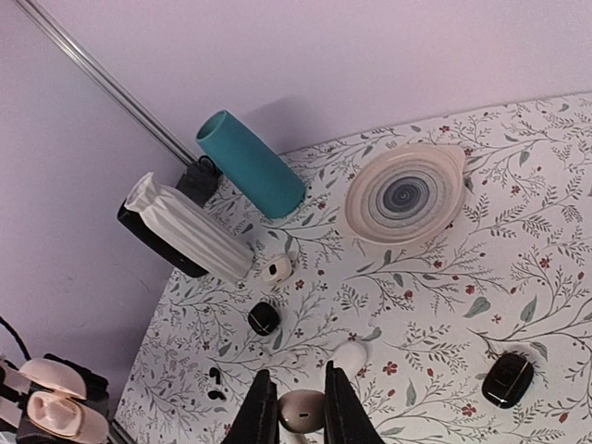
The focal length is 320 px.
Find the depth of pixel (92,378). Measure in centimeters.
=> around 21.3 centimeters
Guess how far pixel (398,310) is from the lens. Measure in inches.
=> around 14.3 inches
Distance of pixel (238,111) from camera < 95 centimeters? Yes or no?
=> yes
